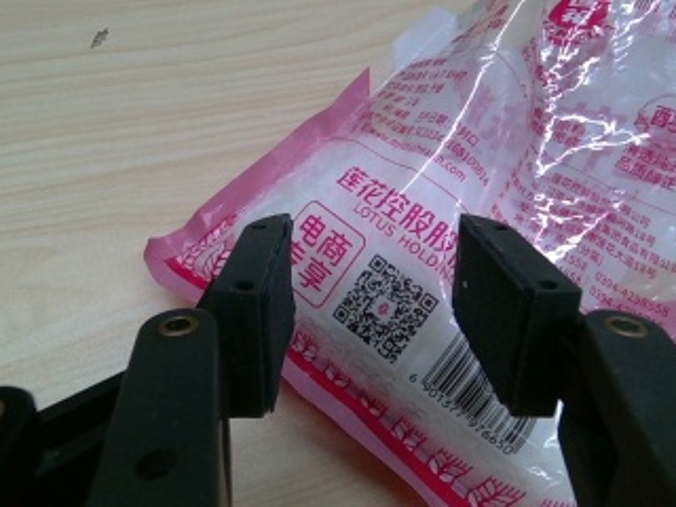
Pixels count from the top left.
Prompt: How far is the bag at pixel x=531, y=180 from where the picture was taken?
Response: 15.1 cm

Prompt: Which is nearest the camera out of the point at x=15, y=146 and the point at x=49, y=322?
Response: the point at x=49, y=322

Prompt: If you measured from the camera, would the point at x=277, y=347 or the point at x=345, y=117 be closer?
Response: the point at x=277, y=347

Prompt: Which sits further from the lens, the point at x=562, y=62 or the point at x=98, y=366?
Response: the point at x=562, y=62

